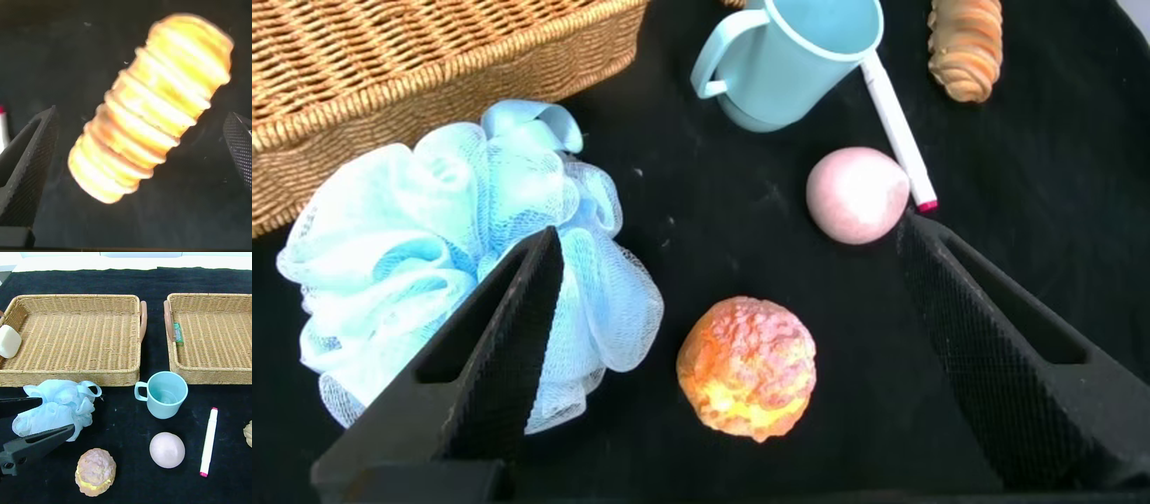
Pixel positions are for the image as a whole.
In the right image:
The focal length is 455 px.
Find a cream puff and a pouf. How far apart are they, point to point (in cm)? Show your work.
Cream puff: at (746, 368), depth ≈ 22.3 cm
Pouf: at (448, 267), depth ≈ 14.8 cm
Gap across the image ≈ 11.9 cm
Depth gap = 22.3 - 14.8 = 7.5 cm
Total distance = √(gap across the image² + depth gap²) = √(11.9² + 7.5²) = 14.1 cm
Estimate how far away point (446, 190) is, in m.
0.15
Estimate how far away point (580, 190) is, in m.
0.19
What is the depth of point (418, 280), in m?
0.14
